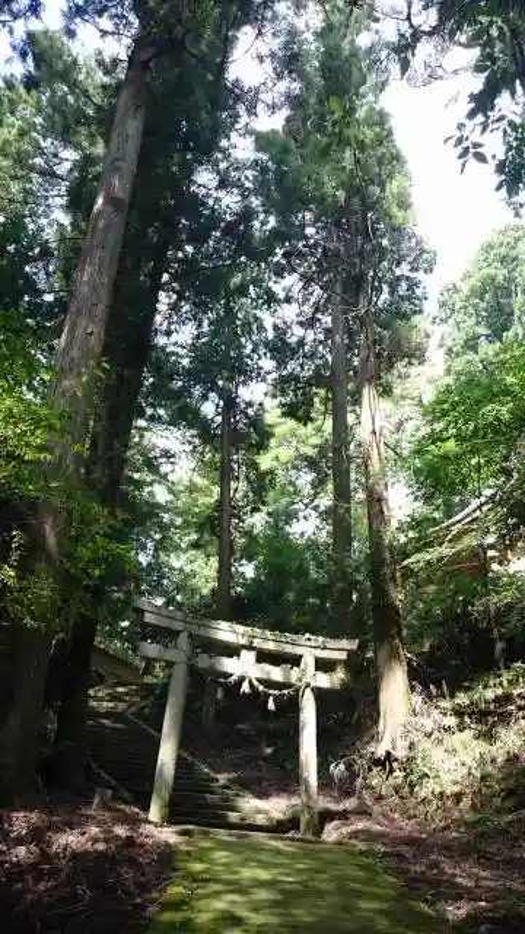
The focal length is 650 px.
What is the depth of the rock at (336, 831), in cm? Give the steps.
Endpoints: (322, 832), (347, 832)
True span ~ 31.2 cm
Span in pixels = 347 - 322 = 25 px
Distance from the camera = focal length * true span / span in pixels = 650 * 31.2 / 25 = 811.2 cm
